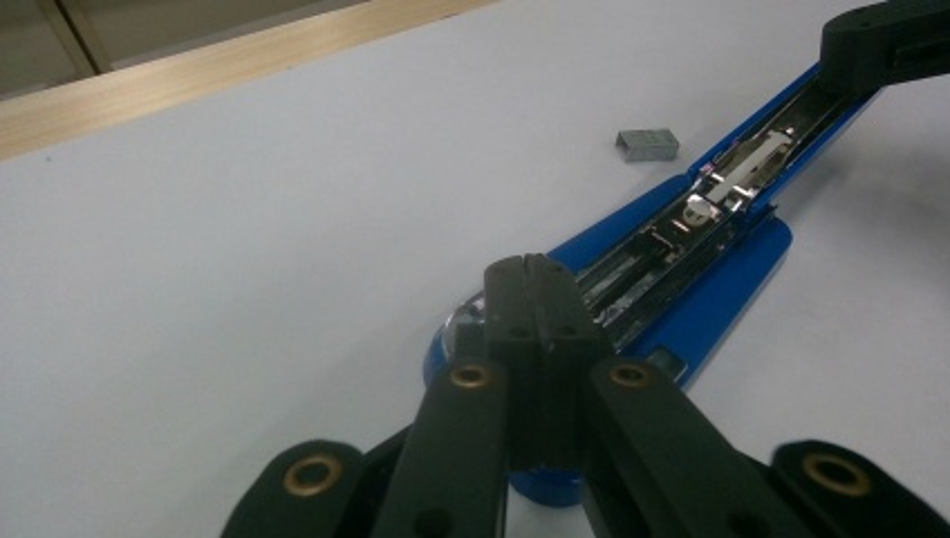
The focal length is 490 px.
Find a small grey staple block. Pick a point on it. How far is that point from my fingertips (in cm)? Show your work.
Where the fingertips would meet: pixel (516, 301), depth: about 11.4 cm
Small grey staple block: pixel (650, 144), depth: about 20.8 cm
Ahead = object depth - fingertip depth = 20.8 - 11.4 = 9.4 cm
Right of the fingertips: about 6.6 cm
Down from the fingertips: about -6.1 cm
Straight-line distance = sqrt(ahead^2 + right^2 + down^2) = sqrt(9.4^2 + 6.6^2 + (-6.1)^2) = 13.0 cm
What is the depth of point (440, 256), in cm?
16.8
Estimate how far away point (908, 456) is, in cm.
12.8
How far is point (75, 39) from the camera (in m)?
1.038
